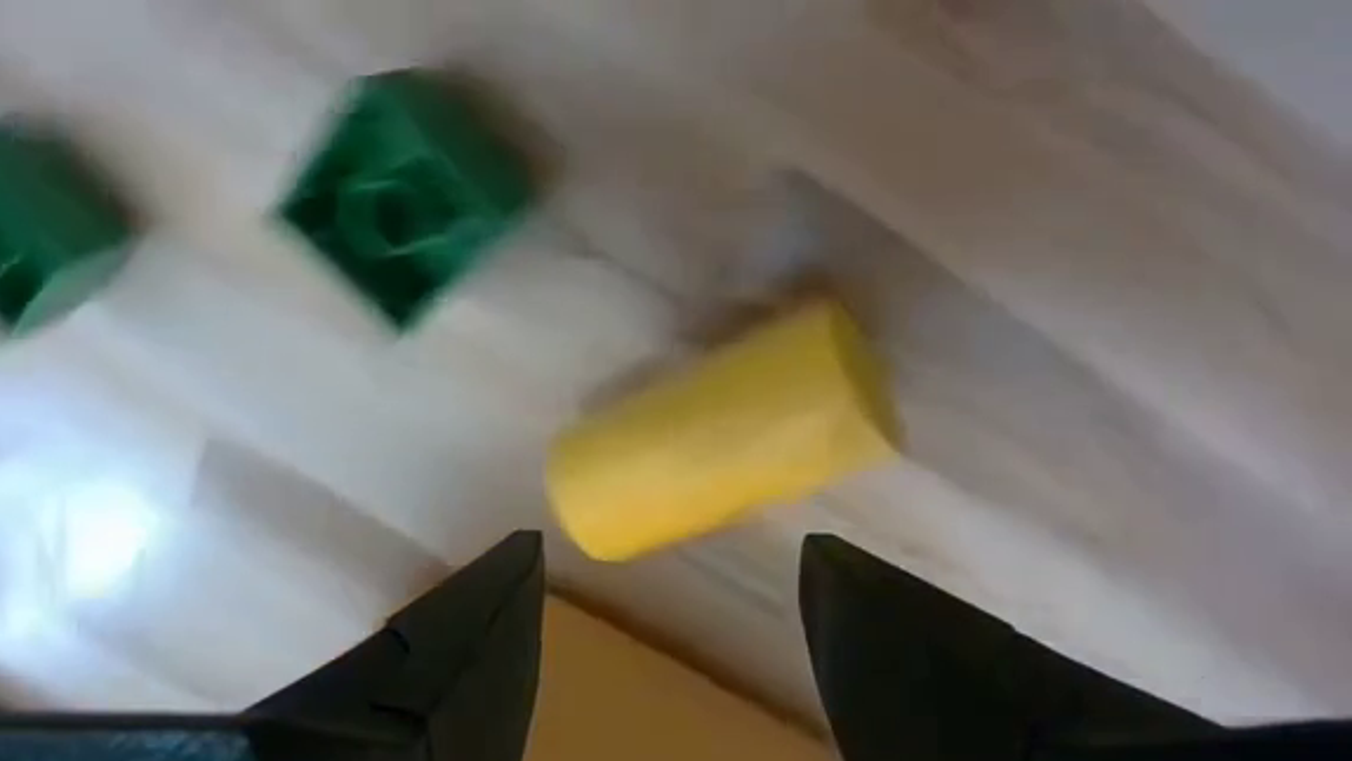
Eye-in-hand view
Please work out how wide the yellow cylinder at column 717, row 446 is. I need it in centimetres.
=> 3
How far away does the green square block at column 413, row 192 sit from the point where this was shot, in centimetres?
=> 13
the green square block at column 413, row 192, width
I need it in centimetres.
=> 4
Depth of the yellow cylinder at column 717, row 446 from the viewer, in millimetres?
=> 132
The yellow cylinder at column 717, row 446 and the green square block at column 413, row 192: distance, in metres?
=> 0.07
